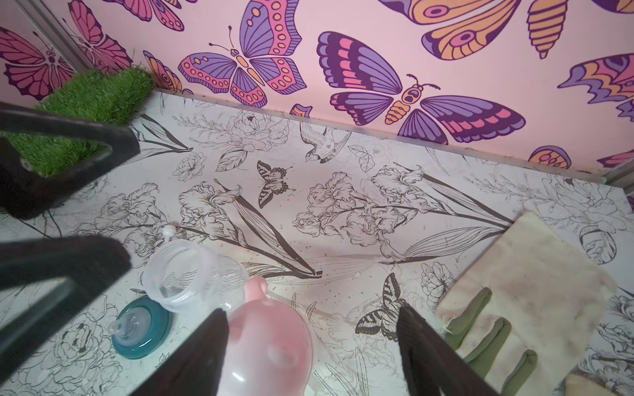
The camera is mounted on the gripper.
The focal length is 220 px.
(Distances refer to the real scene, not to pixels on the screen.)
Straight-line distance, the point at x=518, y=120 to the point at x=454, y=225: 21.5cm.
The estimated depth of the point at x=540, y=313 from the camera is 28.2cm.
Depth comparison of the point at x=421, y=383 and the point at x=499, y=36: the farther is the point at x=499, y=36.
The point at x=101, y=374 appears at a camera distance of 27.4cm.
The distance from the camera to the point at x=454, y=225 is 35.7cm.
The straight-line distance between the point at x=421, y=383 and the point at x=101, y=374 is 38.3cm.
